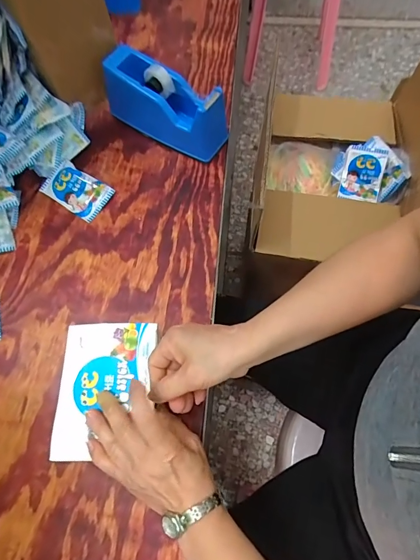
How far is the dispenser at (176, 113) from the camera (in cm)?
59.6
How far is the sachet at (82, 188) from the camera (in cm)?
57.1
